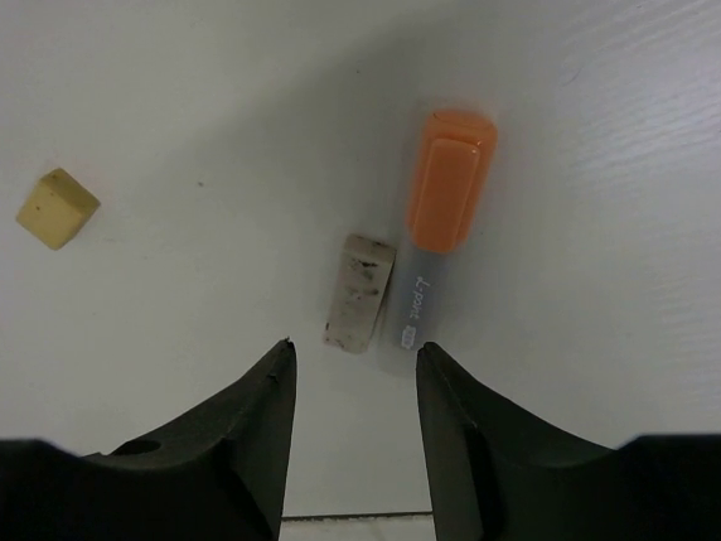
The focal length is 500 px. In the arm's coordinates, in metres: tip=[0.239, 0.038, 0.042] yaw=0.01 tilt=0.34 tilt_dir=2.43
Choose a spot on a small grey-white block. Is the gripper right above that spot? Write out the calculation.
Small grey-white block: at (366, 260)
Spot straight below the gripper: (390, 260)
Error right in the image ≈ -0.009 m
Error up in the image ≈ -0.001 m
Image right, in the arm's axes = (cos(yaw), sin(yaw)) = (cos(0.01), sin(0.01)) = (1.000, 0.010)
Image up, in the arm's axes = (-sin(yaw), cos(yaw)) = (-0.010, 1.000)
Move = error right × image right + error up × image up = -0.009 × (1.000, 0.010) + (-0.001) × (-0.010, 1.000) = (-0.009, -0.001) m
Target = tip + move = (0.239, 0.038) + (-0.009, -0.001) = (0.230, 0.037) m
Distance to move = √((-0.009)² + (-0.001)²) = 0.009 m
Lined up (within 0.02 m)? 0.009 < 0.02, so yes
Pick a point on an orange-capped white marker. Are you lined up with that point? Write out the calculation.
Orange-capped white marker: at (459, 144)
Spot straight below the gripper: (390, 260)
Error right in the image ≈ 0.021 m
Error up in the image ≈ 0.050 m
Image right, in the arm's axes = (cos(yaw), sin(yaw)) = (cos(0.01), sin(0.01)) = (1.000, 0.010)
Image up, in the arm's axes = (-sin(yaw), cos(yaw)) = (-0.010, 1.000)
Move = error right × image right + error up × image up = 0.021 × (1.000, 0.010) + 0.050 × (-0.010, 1.000) = (0.021, 0.050) m
Target = tip + move = (0.239, 0.038) + (0.021, 0.050) = (0.260, 0.088) m
Distance to move = √(0.021² + 0.050²) = 0.054 m
Lined up (within 0.02 m)? 0.054 ≥ 0.02, so no
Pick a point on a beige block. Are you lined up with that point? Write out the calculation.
Beige block: at (58, 207)
Spot straight below the gripper: (390, 260)
Error right in the image ≈ -0.142 m
Error up in the image ≈ 0.005 m
Image right, in the arm's axes = (cos(yaw), sin(yaw)) = (cos(0.01), sin(0.01)) = (1.000, 0.010)
Image up, in the arm's axes = (-sin(yaw), cos(yaw)) = (-0.010, 1.000)
Move = error right × image right + error up × image up = -0.142 × (1.000, 0.010) + 0.005 × (-0.010, 1.000) = (-0.142, 0.004) m
Target = tip + move = (0.239, 0.038) + (-0.142, 0.004) = (0.097, 0.042) m
Distance to move = √((-0.142)² + 0.004²) = 0.142 m
Lined up (within 0.02 m)? 0.142 ≥ 0.02, so no
